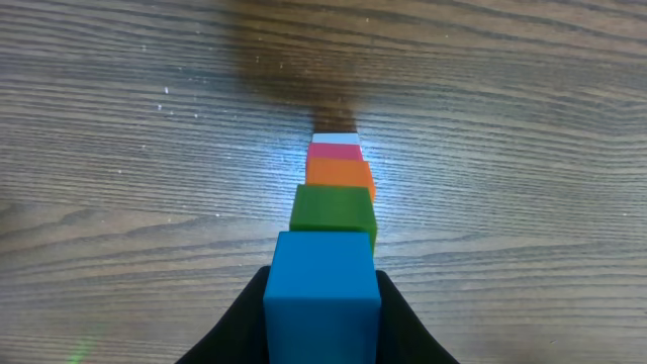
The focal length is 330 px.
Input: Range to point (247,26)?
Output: Seen from the camera, point (247,26) lies at a depth of 0.167 m.
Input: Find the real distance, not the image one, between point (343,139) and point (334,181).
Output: The vector from point (343,139) to point (334,181) has a length of 0.071 m.
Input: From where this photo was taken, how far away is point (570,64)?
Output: Seen from the camera, point (570,64) lies at a depth of 0.173 m.
